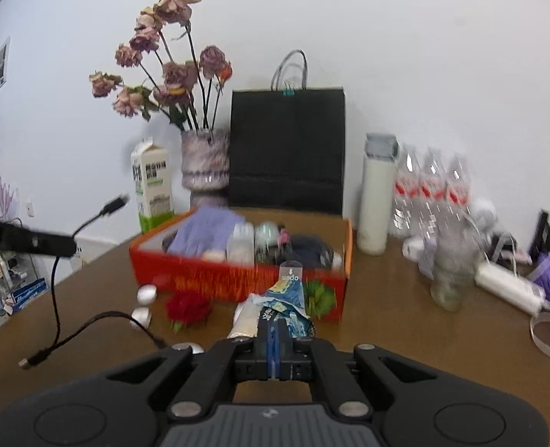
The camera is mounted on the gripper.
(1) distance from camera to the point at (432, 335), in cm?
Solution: It's roughly 31.2cm from the lens.
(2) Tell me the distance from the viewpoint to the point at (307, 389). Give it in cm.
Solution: 24.7cm.
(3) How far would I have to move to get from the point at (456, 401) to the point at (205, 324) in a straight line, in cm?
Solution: That's roughly 33.6cm.
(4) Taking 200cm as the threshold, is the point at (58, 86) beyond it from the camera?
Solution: Nope
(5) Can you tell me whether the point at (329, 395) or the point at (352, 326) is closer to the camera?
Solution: The point at (329, 395) is closer to the camera.
